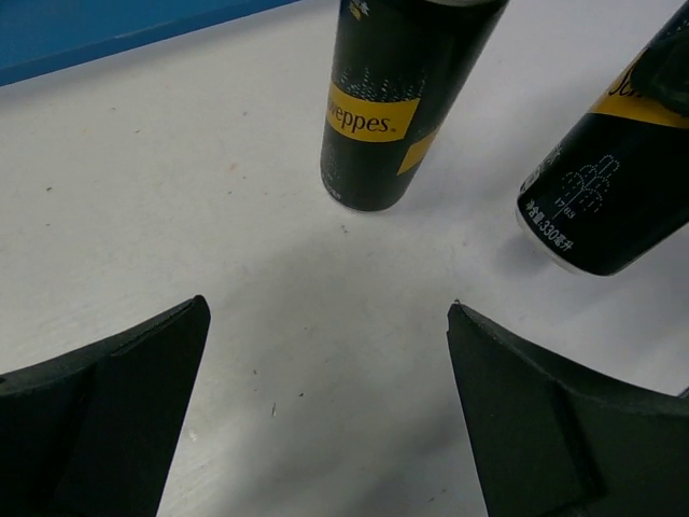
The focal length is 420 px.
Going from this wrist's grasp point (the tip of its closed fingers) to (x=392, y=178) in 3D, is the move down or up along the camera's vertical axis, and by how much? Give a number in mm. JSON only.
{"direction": "up", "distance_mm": 60}

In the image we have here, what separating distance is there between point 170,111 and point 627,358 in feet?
1.050

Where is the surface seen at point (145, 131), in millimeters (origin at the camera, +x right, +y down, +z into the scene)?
(-124, -81, 262)

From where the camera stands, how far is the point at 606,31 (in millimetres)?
354

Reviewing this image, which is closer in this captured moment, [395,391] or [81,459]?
[81,459]

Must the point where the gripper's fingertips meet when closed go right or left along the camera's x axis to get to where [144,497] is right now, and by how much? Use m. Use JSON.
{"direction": "left", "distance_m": 0.044}

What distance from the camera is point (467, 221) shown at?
0.877 ft

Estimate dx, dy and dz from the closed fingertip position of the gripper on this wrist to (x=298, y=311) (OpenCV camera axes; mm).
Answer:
(-18, 10, 83)

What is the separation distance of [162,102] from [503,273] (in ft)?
0.796

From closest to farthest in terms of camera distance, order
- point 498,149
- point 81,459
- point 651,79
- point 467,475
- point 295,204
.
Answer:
point 81,459 < point 651,79 < point 467,475 < point 295,204 < point 498,149

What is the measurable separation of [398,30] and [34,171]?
22.7 centimetres

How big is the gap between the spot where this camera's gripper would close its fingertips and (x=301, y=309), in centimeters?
8.6

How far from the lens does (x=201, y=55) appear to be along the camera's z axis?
0.952 feet

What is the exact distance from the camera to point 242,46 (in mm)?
297

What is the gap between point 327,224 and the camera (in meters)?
0.254

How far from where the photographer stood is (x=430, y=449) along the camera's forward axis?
21.5 cm

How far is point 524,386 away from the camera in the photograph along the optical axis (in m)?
0.087

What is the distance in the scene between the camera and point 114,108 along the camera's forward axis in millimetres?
266

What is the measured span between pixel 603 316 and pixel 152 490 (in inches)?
10.10

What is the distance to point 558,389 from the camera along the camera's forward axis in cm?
7.6

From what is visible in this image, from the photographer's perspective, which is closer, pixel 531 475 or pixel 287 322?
pixel 531 475

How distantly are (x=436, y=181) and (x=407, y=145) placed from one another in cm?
9.1

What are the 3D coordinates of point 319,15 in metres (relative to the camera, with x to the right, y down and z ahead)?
(-0.018, -0.187, 0.318)

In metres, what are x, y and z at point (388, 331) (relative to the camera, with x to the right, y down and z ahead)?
(0.025, 0.039, 0.235)

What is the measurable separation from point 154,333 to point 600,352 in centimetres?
24.6

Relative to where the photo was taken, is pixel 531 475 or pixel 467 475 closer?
pixel 531 475

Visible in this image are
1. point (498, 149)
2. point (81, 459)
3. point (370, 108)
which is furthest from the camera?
point (498, 149)
